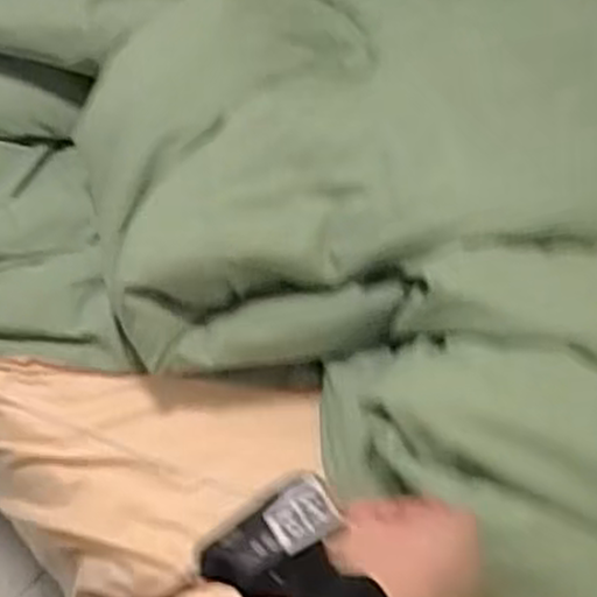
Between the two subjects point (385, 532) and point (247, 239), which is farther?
point (247, 239)

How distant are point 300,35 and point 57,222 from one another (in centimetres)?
32.5

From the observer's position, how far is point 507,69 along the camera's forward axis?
989 mm

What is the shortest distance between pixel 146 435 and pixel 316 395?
17.5 cm

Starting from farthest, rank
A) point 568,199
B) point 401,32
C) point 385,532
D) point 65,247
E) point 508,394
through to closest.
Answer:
point 401,32 > point 65,247 > point 568,199 > point 508,394 > point 385,532

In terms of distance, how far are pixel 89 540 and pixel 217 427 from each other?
0.168 m

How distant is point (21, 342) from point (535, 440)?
1.688ft

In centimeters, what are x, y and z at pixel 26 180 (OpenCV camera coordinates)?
(-31.1, -13.5, 103.2)

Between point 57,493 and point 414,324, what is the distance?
39.9cm

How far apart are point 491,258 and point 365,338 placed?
14.6 cm

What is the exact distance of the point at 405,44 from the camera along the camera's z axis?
1.068 metres

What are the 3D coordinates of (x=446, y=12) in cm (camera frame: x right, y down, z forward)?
(16.8, -32.8, 109.1)

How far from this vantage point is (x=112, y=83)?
958 mm

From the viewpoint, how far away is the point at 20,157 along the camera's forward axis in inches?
40.70

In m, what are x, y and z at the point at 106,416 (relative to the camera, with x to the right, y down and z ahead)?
(-0.194, 0.119, 0.906)

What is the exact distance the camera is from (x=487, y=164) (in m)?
0.824

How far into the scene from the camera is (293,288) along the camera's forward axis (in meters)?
0.845

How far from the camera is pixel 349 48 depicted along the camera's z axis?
1.008m

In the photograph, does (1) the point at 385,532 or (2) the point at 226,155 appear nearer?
(1) the point at 385,532

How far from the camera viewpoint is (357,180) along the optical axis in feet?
2.697

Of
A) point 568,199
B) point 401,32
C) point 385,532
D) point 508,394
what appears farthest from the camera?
point 401,32

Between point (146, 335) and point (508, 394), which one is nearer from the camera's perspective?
point (508, 394)

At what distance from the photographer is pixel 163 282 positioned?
820mm
